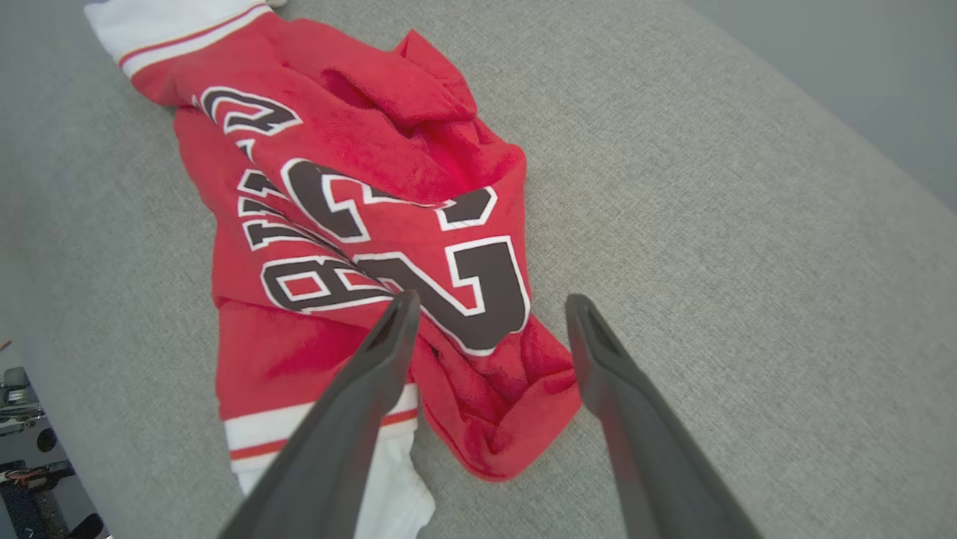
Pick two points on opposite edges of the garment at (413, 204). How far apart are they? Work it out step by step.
Physical span ≈ 14.8 cm
Edges: (213, 269), (524, 169)
Span in pixels = √((524 - 213)² + (269 - 169)²) = 327 px
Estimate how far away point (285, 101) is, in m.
0.157
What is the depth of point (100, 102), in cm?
22.9
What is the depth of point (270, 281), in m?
0.149
